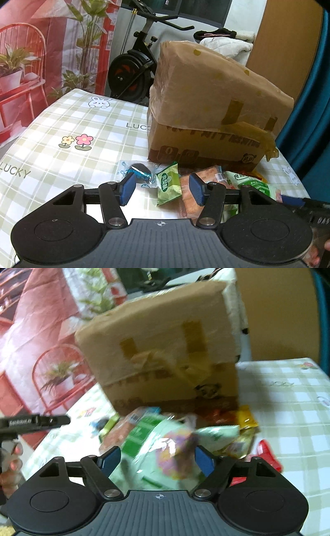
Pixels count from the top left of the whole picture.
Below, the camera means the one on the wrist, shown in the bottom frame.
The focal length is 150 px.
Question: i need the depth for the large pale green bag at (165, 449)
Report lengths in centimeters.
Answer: 13.4 centimeters

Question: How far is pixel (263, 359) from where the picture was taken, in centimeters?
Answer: 51.5 centimeters

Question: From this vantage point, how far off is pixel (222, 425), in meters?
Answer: 0.250 meters

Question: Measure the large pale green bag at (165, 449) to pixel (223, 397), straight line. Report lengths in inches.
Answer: 7.1 inches

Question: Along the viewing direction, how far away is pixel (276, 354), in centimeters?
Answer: 45.0 centimeters

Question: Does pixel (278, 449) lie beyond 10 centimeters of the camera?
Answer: yes

